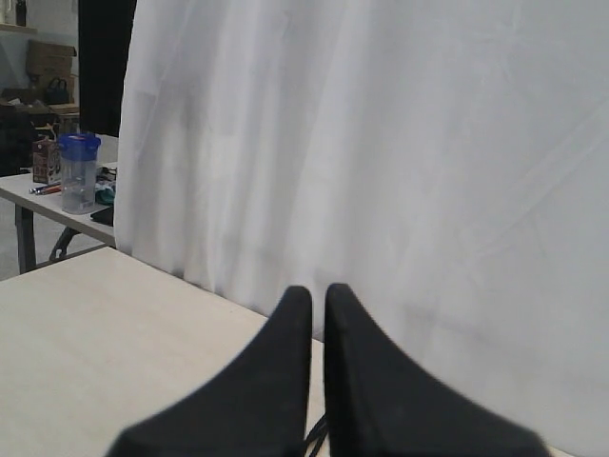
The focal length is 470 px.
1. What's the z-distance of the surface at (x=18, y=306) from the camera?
0.761 meters
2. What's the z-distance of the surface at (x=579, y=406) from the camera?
0.611 meters
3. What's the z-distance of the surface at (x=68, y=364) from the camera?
0.649 meters
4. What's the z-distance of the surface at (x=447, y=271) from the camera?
0.657 meters
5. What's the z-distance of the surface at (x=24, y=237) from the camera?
1.348 meters
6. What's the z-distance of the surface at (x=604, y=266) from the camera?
0.558 meters
